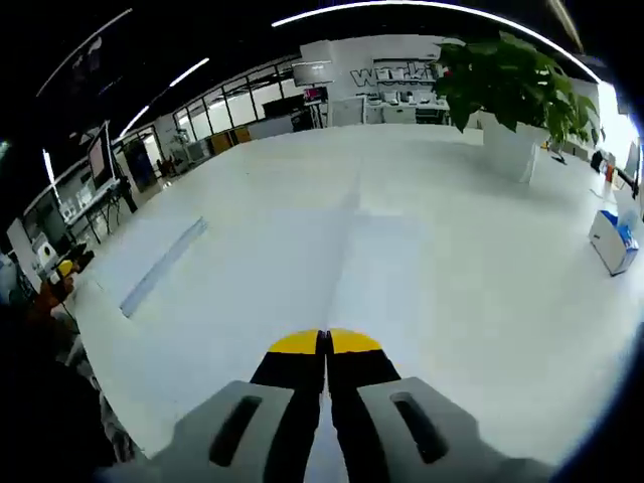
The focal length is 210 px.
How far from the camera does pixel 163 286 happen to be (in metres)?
0.22

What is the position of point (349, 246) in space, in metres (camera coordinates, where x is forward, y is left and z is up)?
(0.231, -0.029, -0.008)

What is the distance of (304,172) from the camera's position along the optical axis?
456 mm

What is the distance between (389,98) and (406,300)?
4861 mm

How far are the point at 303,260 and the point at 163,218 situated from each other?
39.3 centimetres

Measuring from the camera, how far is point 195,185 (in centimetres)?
59.3

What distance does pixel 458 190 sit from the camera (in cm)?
29.2

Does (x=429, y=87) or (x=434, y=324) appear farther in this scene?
(x=429, y=87)

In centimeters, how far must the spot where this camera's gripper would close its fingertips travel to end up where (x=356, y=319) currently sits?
3.5

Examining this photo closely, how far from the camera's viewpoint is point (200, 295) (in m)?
0.20

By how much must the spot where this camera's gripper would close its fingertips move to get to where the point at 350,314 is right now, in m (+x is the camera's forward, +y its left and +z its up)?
(0.035, -0.011, -0.006)

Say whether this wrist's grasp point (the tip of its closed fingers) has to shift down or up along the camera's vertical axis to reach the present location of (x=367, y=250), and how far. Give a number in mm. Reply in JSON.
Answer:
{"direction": "up", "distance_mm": 43}

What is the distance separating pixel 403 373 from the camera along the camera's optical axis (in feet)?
0.38

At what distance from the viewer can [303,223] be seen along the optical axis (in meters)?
0.28

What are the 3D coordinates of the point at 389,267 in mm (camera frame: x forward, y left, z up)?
(197, -65, -28)

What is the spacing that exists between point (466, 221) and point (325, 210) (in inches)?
7.70

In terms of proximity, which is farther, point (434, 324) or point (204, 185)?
point (204, 185)

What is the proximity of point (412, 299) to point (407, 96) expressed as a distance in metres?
5.23

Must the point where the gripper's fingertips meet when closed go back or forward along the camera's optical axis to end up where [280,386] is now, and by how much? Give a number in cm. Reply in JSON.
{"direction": "back", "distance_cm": 7.0}

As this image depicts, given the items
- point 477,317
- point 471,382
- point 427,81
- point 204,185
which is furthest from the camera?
point 427,81

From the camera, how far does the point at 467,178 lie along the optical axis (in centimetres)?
32.3

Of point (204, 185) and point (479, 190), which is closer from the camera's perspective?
point (479, 190)

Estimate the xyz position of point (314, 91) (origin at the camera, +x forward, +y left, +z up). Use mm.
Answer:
(2503, 119, 2105)

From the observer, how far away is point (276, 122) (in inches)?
159.57

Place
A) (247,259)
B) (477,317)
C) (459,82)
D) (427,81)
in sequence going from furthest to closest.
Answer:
(427,81) → (459,82) → (247,259) → (477,317)

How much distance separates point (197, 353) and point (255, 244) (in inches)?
6.12

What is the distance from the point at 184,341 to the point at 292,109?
566.5cm
